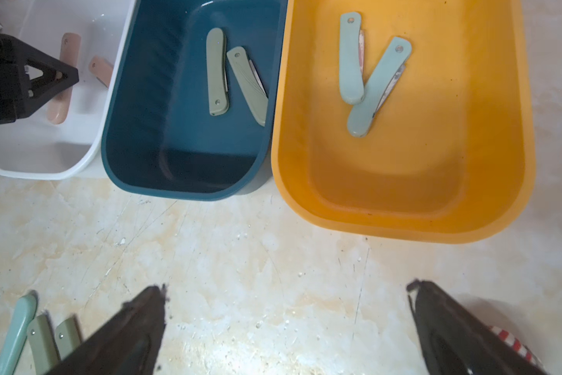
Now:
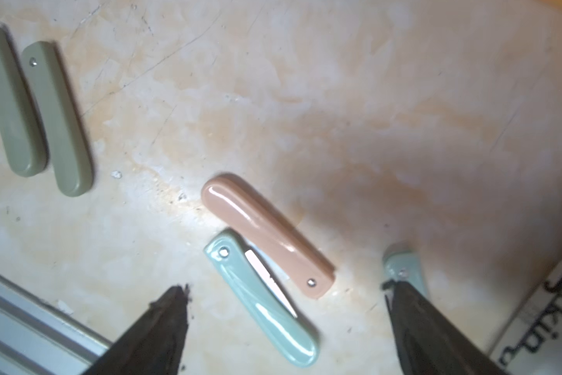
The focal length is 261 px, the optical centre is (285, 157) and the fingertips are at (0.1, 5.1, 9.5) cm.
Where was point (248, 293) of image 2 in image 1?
out of view
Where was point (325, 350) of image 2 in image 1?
out of view
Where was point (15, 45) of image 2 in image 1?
[52, 323]
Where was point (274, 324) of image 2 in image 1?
out of view
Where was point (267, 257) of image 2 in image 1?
out of view
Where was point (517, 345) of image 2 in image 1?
out of view
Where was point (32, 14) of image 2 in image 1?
[62, 299]
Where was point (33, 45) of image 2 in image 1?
[62, 321]
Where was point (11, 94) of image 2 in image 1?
[47, 360]
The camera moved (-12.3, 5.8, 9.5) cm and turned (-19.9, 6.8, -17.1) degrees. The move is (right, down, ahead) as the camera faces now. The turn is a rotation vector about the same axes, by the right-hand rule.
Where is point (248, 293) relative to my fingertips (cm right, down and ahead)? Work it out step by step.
In image 1: out of view, so can't triangulate
Depth by eye ≈ 17.1 cm
Right of the camera ≈ -2.4 cm
Down from the camera ≈ 8.3 cm
Offset = (right, down, depth) − fingertips = (-2.4, 8.3, 17.1) − (0.1, 5.1, 9.5) = (-2.5, 3.2, 7.6) cm
Between the fingers? no
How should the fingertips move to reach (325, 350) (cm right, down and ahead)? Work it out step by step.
In image 1: out of view, so can't triangulate
Depth by eye ≈ 17.4 cm
Right of the camera ≈ 2.7 cm
Down from the camera ≈ 12.0 cm
Offset = (right, down, depth) − fingertips = (2.7, 12.0, 17.4) − (0.1, 5.1, 9.5) = (2.6, 6.9, 7.9) cm
Between the fingers? no
